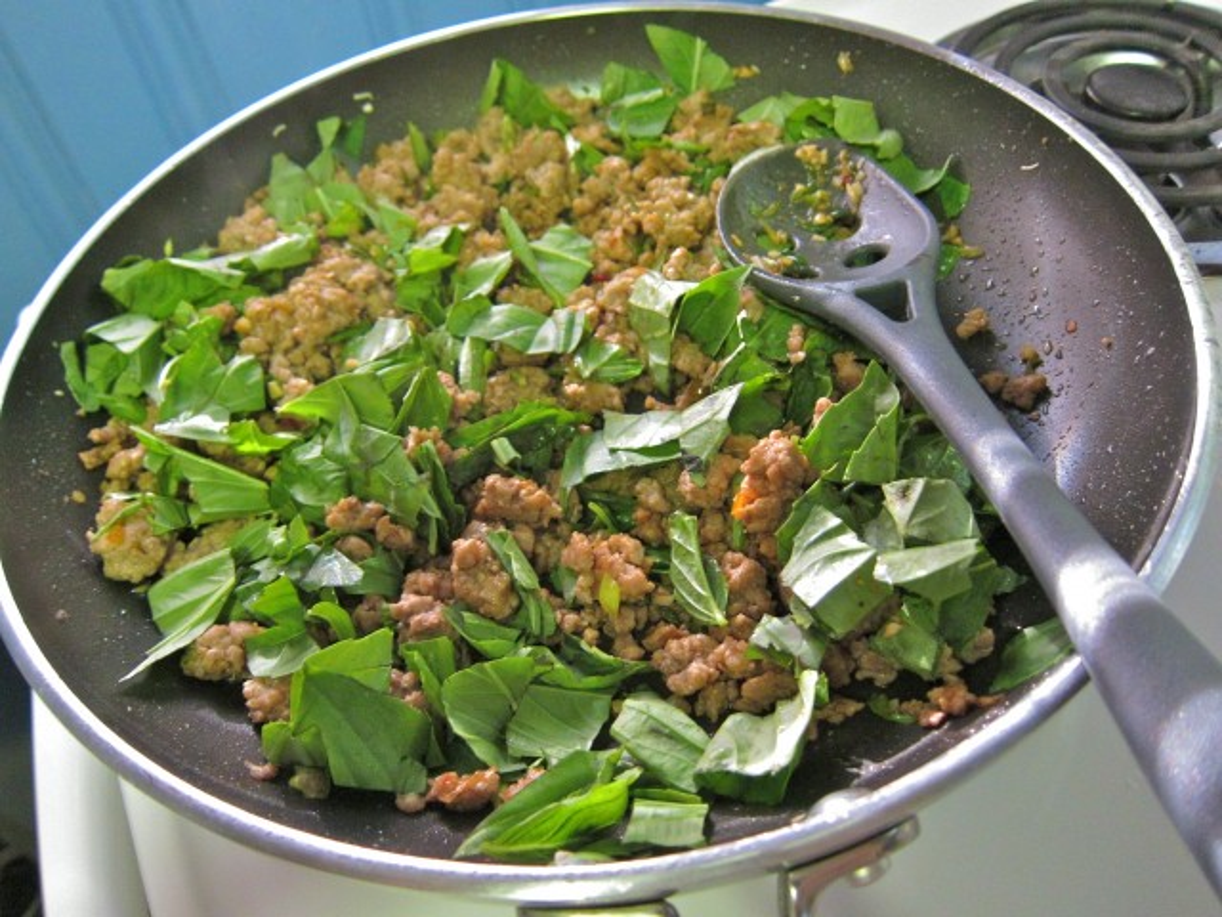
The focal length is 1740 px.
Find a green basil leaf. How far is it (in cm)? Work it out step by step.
Location: (359, 713)
Endpoints: (327, 648), (396, 791)
Apparent size = sqrt((396 - 327)^2 + (791 - 648)^2) = 159 px
True size: about 3.7 cm
Depth = focal length * true size / apparent size = 1740 * 3.7 / 159 = 40.5 cm
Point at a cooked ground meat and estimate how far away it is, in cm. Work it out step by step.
Location: (516, 465)
Endpoints: (96, 434), (1028, 404)
Apparent size = sqrt((1028 - 96)^2 + (434 - 404)^2) = 932 px
True size: about 24.4 cm
Depth = focal length * true size / apparent size = 1740 * 24.4 / 932 = 45.6 cm
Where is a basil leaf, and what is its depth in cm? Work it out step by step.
Location: (554, 809)
Endpoints: (457, 854), (636, 772)
Apparent size = sqrt((636 - 457)^2 + (854 - 772)^2) = 197 px
True size: about 4.4 cm
Depth = focal length * true size / apparent size = 1740 * 4.4 / 197 = 38.9 cm
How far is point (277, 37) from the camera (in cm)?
58.6
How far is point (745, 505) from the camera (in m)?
0.429
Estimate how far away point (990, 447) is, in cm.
39.3
